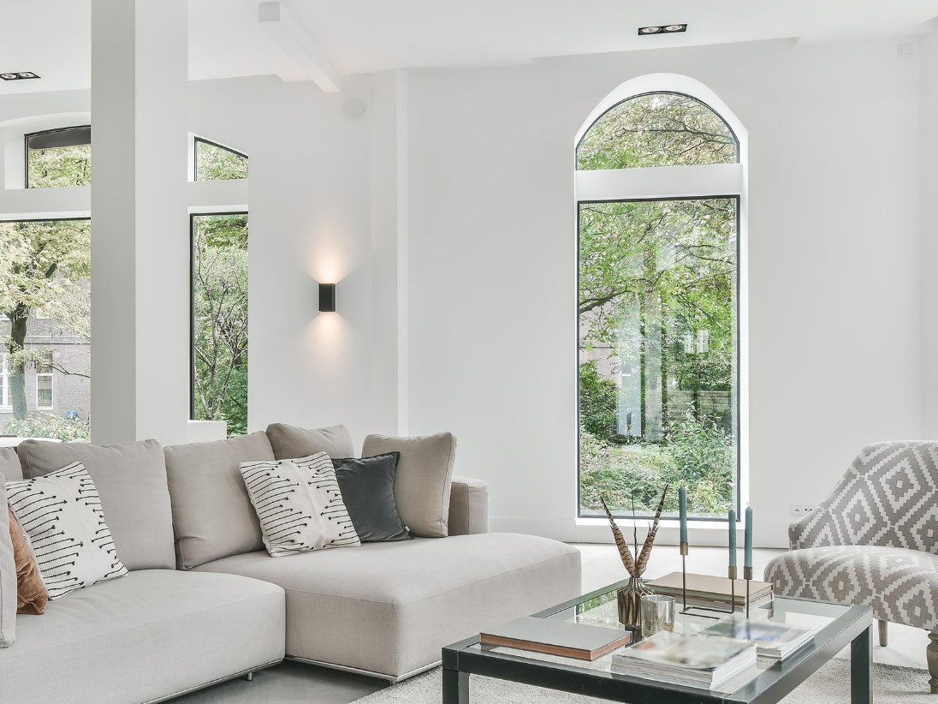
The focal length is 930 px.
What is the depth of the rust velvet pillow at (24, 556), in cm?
267.8
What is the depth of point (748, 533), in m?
2.53
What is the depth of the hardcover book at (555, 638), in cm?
215.2
